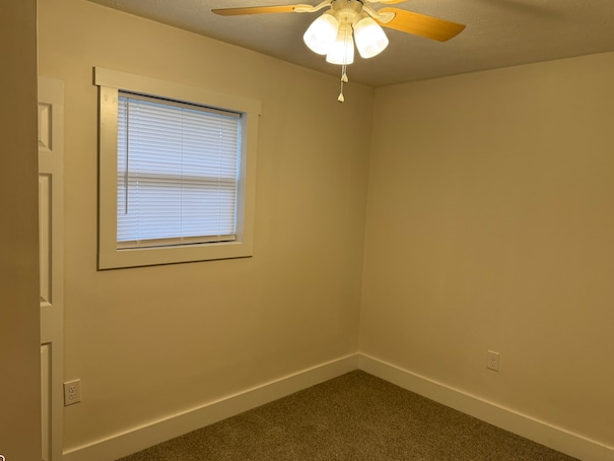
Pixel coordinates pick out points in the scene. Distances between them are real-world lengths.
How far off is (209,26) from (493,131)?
1.92 m

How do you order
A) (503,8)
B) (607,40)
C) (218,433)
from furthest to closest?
1. (218,433)
2. (607,40)
3. (503,8)

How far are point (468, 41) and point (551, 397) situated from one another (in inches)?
86.9

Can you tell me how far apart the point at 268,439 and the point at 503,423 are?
1571 millimetres

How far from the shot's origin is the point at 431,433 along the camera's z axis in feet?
9.36

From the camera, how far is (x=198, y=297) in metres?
2.69

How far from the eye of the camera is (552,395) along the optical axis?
2.77m

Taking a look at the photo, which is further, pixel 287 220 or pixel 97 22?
pixel 287 220

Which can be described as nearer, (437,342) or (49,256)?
(49,256)

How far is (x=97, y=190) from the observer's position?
2.21 m

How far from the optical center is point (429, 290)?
3.33 m

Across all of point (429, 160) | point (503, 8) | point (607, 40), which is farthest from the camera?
point (429, 160)

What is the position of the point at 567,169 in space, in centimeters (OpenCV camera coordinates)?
(157, -37, 266)

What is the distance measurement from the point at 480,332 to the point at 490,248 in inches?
23.3

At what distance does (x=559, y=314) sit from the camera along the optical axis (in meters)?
2.72

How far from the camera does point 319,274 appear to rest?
134 inches

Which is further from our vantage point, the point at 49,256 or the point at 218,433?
the point at 218,433

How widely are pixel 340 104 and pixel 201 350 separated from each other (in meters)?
2.05

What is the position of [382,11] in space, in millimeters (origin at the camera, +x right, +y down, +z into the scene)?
(276, -804, 1623)

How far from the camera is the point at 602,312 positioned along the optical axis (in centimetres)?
257

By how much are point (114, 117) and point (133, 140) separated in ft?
0.63

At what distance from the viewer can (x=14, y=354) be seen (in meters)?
0.89

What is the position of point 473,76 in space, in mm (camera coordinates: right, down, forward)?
(1138, -1052, 3029)
